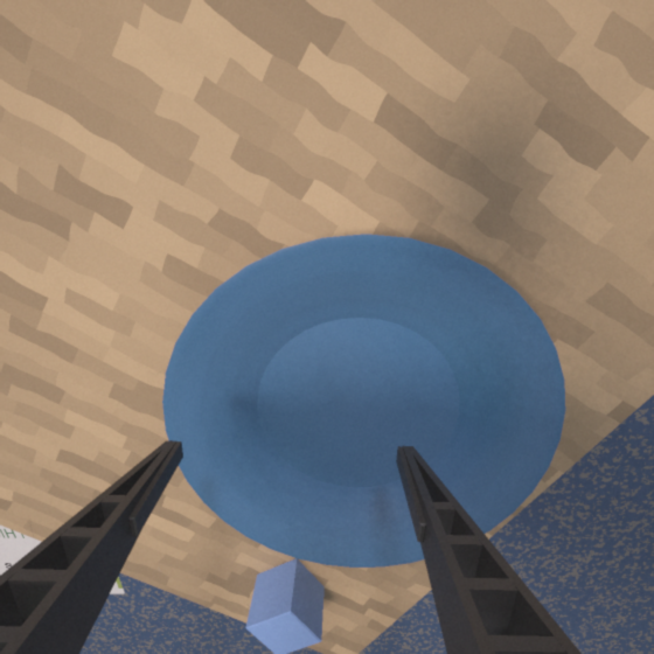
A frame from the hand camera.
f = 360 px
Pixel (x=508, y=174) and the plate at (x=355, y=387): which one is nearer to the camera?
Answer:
pixel (x=508, y=174)
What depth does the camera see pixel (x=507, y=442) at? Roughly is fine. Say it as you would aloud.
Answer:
fifteen centimetres
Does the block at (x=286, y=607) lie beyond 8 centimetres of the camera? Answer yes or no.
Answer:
yes
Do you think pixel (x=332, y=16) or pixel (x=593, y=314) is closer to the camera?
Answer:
pixel (x=332, y=16)
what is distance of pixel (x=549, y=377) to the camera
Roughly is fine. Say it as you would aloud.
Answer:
thirteen centimetres
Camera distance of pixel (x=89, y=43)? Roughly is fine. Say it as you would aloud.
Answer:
twelve centimetres
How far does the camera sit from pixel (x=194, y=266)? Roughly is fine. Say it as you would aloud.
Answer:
fourteen centimetres
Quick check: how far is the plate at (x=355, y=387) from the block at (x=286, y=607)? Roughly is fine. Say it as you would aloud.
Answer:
twelve centimetres
